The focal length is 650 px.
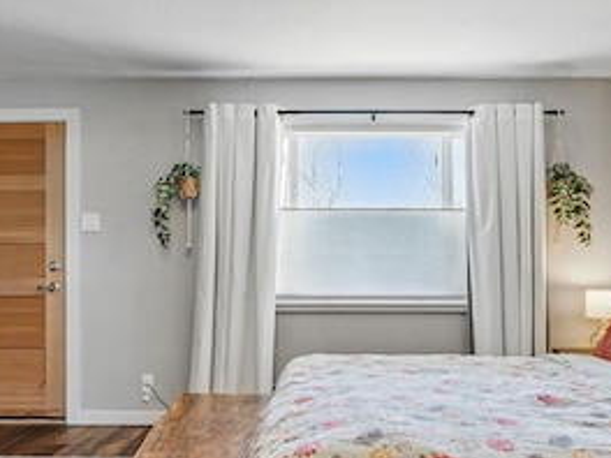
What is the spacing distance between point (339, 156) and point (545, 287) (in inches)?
63.8

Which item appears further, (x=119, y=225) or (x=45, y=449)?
(x=119, y=225)

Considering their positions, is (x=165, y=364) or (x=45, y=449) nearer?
(x=45, y=449)

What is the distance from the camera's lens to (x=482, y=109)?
14.0 feet

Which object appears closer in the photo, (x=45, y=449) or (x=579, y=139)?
(x=45, y=449)

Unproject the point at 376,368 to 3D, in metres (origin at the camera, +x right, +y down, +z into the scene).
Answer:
(0.32, 0.64, 2.89)

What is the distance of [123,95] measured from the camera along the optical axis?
14.8ft

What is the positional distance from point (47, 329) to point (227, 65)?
7.04ft

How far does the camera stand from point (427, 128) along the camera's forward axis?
14.6 ft

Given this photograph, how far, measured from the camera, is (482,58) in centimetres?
403

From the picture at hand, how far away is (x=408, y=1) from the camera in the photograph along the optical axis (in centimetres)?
321

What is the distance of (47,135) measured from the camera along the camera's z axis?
4.49m

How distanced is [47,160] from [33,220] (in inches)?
16.5

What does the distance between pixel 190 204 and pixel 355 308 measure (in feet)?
4.28

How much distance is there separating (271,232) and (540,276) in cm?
175

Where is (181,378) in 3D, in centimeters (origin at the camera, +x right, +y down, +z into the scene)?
(-84, 103, 437)

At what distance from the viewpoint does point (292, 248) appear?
14.5 ft

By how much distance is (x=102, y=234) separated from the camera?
14.6ft

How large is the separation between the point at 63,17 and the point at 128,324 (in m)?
1.98

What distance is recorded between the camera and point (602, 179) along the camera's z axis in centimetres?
438

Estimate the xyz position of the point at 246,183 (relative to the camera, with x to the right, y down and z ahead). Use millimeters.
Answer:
(-382, -278, 4268)
